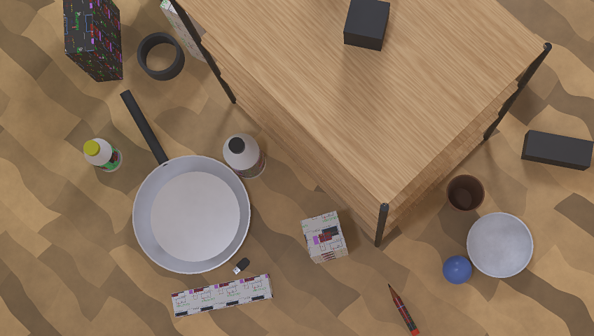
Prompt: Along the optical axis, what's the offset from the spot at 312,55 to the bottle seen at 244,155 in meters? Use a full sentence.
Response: The bottle seen at 244,155 sits deeper in the scene than the spot at 312,55, by 0.43 metres.

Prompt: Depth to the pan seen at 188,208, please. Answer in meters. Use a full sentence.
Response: The range from the camera to the pan seen at 188,208 is 1.74 metres.

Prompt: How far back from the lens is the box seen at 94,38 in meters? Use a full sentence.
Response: Seen from the camera, the box seen at 94,38 lies at a depth of 1.61 metres.

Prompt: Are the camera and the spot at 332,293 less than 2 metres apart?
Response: Yes.

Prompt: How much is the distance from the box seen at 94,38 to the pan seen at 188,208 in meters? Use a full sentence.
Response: The distance of the box seen at 94,38 from the pan seen at 188,208 is about 0.39 metres.

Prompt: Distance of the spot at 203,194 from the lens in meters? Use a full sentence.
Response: By my estimate, the spot at 203,194 is 1.74 metres from the camera.

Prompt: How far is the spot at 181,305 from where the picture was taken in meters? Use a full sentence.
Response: Relative to the camera, the spot at 181,305 sits at a depth of 1.67 metres.

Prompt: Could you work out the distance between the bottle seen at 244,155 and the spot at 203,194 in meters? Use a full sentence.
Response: The actual distance between the bottle seen at 244,155 and the spot at 203,194 is close to 0.19 metres.

